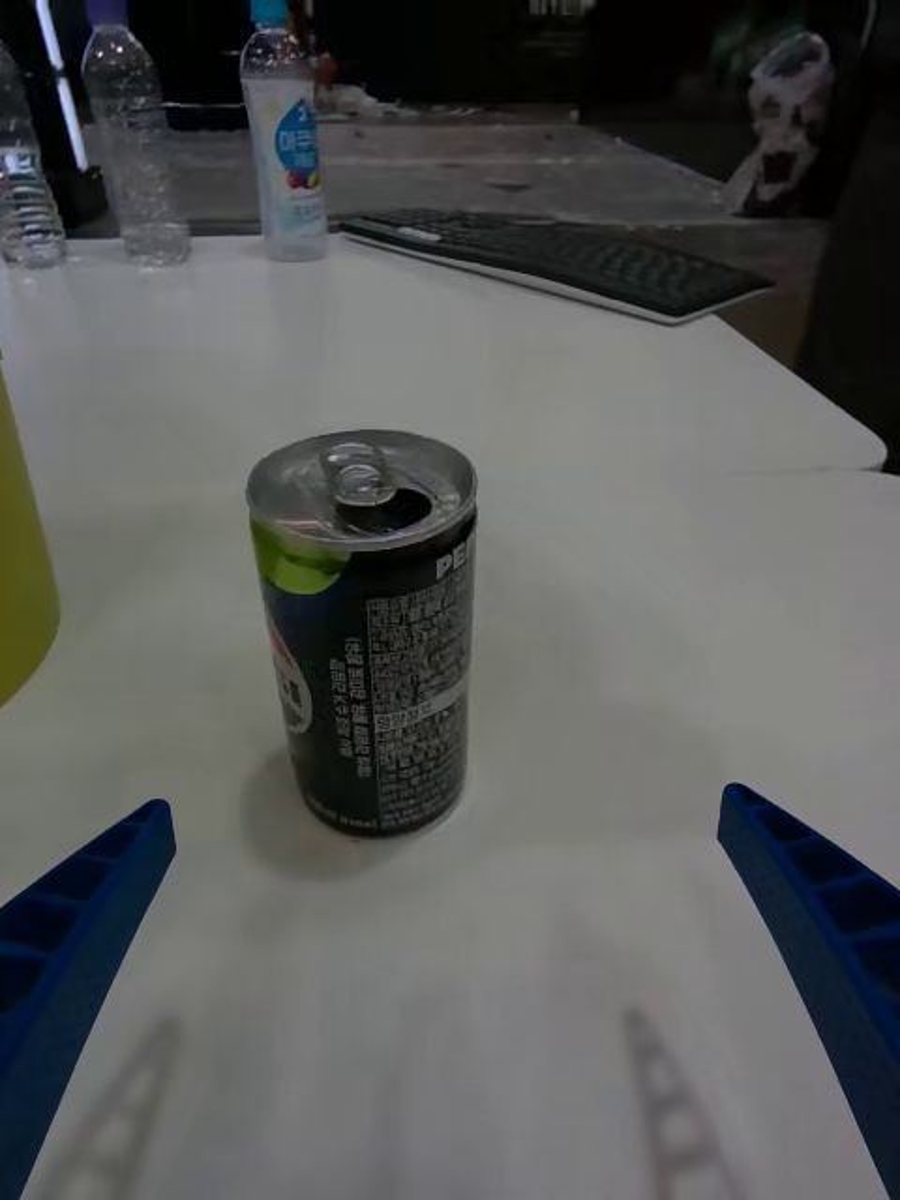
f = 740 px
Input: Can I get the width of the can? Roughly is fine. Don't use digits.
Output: two inches
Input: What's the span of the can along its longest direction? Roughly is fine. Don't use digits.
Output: four inches
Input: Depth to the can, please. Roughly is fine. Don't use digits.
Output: six inches
